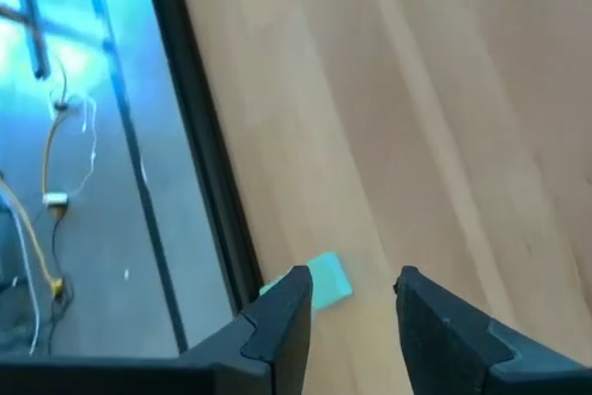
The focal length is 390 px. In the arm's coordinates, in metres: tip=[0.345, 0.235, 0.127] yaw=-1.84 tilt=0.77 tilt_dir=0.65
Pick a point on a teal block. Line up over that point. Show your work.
Teal block: pixel (322, 283)
Where the gripper would land: (480, 268)
Error right in the picture ≈ -0.092 m
Error up in the picture ≈ -0.011 m
Picture right, in the arm's axes = (cos(yaw), sin(yaw)) = (cos(-1.84), sin(-1.84)) = (-0.266, -0.964)
Picture up, in the arm's axes = (-sin(yaw), cos(yaw)) = (0.964, -0.266)
Move = error right · picture right + error up · picture up = -0.092 · (-0.266, -0.964) + (-0.011) · (0.964, -0.266) = (0.014, 0.092) m
New position = tip + move = (0.345, 0.235) + (0.014, 0.092) = (0.359, 0.327) m
Distance to move = √(0.014² + 0.092²) = 0.093 m
Lined up to begin with (within 0.02 m)? 0.093 ≥ 0.02, so no
